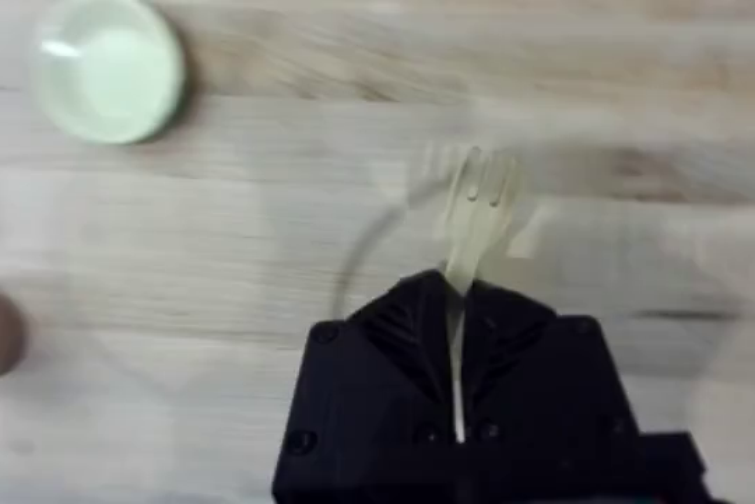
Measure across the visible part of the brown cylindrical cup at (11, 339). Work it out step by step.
True span ≈ 4.0 cm
Endpoints: (11, 301), (11, 370)
Apparent span = 370 - 301 = 69 px
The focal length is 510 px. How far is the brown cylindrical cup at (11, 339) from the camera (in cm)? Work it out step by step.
Depth = focal length · true span / apparent span = 510 · 4.0 / 69 = 29.6 cm
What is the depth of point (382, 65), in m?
0.266
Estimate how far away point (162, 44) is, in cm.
26.1
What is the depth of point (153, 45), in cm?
26.5
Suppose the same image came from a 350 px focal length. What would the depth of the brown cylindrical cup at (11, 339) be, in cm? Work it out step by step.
Depth = focal length · true span / apparent span = 350 · 4.0 / 69 = 20.3 cm
